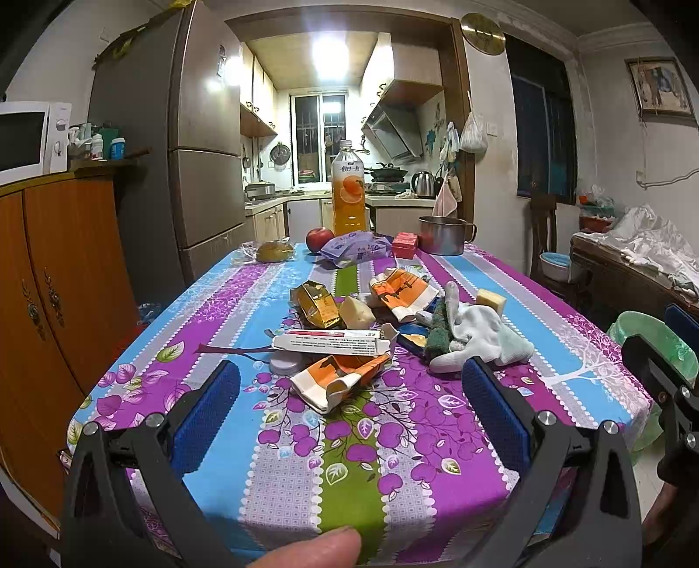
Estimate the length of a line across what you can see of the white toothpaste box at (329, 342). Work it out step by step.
Physical size: about 13.2 cm
Edge pixels: (273, 346), (395, 339)
Size in the image = sqrt((395 - 273)^2 + (346 - 339)^2) = 122 px
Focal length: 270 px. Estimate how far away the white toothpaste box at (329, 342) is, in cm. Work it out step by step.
Distance = focal length * physical size / size in the image = 270 * 13.2 / 122 = 29.2 cm
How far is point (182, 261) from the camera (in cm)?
79.4
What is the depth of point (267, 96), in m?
2.34
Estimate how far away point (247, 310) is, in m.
0.42
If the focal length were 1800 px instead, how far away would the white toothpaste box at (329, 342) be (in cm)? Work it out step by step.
Distance = focal length * physical size / size in the image = 1800 * 13.2 / 122 = 194.8 cm
